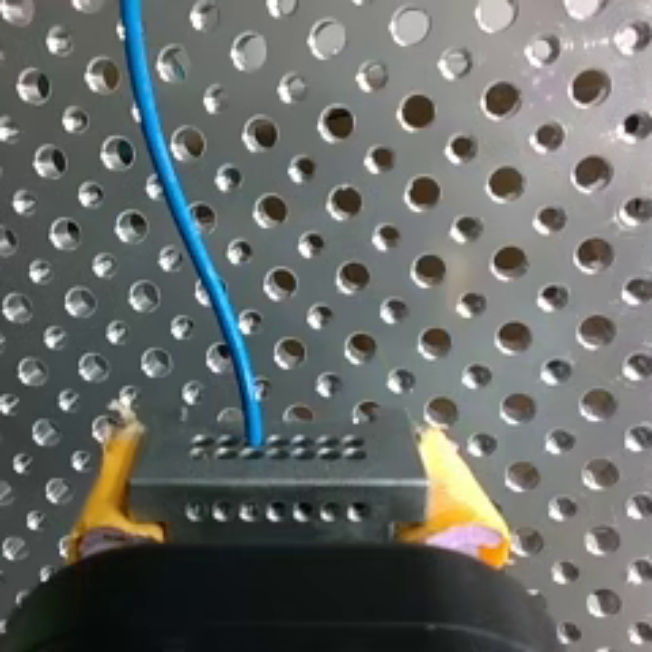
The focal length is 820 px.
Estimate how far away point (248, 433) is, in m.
0.119
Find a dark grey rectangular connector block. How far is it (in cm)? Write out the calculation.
Location: (327, 487)
Edge pixels: (130, 484), (424, 474)
Apparent size = sqrt((424 - 130)**2 + (484 - 474)**2) = 294 px
Physical size ~ 3.9 cm
Depth = focal length * physical size / apparent size = 820 * 3.9 / 294 = 10.9 cm
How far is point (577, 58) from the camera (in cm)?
19.4
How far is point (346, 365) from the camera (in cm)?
22.7
